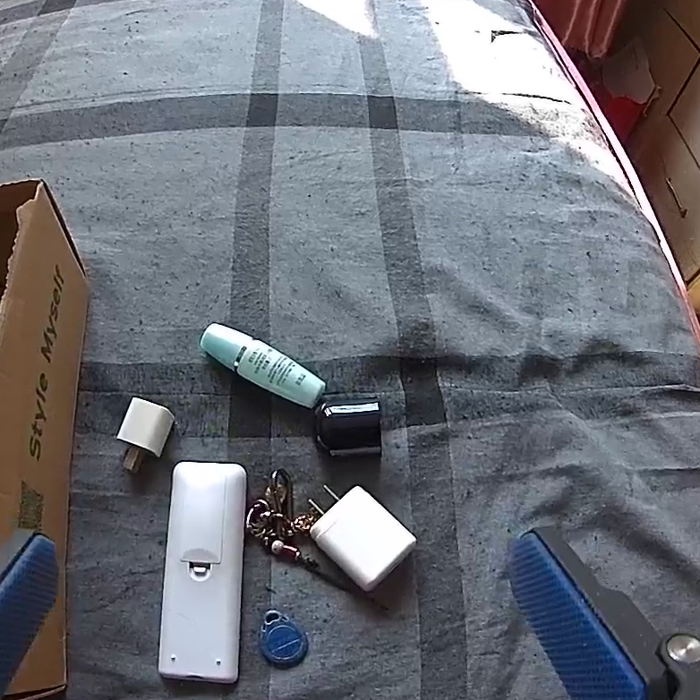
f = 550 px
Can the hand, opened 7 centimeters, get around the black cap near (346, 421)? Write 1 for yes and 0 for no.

1

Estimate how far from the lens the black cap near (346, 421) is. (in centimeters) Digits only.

32.6

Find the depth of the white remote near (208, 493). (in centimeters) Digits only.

32.7

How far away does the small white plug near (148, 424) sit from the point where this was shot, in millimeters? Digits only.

334

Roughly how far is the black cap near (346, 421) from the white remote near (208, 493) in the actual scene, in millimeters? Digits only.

94

